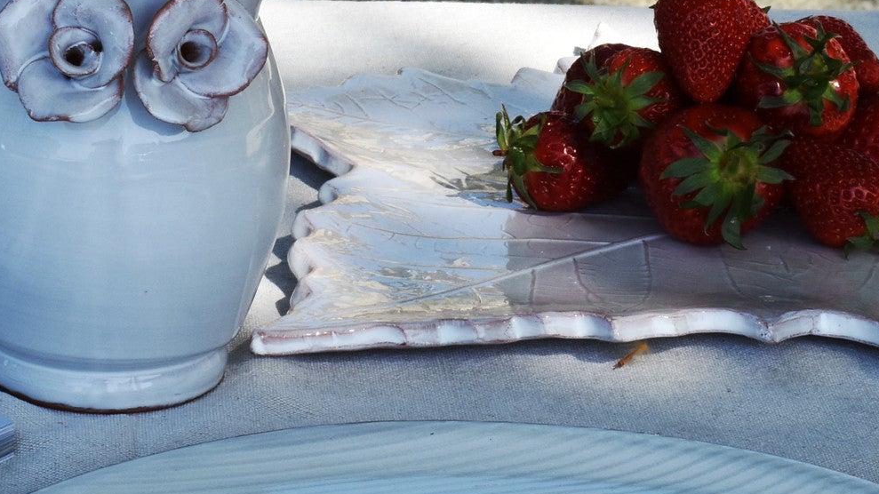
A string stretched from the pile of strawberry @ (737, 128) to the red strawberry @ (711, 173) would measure 1.6 centimetres.
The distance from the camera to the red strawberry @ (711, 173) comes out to 86.5 centimetres.
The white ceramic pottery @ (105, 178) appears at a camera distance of 77.0 centimetres.
